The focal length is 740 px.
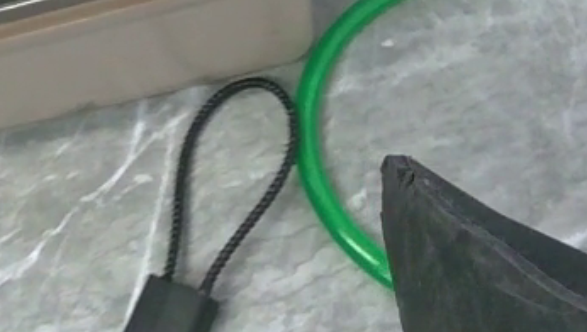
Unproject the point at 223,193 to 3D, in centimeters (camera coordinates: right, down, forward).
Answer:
(-3.5, 1.3, 36.2)

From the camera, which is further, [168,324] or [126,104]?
[126,104]

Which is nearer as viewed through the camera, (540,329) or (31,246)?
(540,329)

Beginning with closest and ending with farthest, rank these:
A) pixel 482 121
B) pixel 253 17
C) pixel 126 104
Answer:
pixel 253 17 → pixel 482 121 → pixel 126 104

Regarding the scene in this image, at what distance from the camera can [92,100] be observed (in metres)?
0.37

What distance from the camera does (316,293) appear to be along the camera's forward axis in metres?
0.34

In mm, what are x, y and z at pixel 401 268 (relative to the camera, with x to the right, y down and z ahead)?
(19, 18, 139)

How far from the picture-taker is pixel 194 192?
0.36 m

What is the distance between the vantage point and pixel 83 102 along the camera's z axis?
0.37m

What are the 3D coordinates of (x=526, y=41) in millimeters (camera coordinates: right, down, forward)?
(112, -61, 367)

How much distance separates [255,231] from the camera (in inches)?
13.92

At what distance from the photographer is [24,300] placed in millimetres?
357

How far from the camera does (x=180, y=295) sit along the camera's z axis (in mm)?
328

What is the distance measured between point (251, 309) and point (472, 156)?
122 millimetres

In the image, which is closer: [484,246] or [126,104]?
[484,246]

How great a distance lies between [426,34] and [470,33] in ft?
0.07

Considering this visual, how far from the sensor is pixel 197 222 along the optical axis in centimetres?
35.9

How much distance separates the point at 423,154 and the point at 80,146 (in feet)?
0.57

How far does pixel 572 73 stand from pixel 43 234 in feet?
0.88

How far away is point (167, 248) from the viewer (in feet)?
1.17

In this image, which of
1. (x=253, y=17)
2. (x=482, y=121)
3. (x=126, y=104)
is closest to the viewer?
(x=253, y=17)

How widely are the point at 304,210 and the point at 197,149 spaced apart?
2.48 inches

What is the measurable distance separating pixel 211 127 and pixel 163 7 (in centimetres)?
9.1
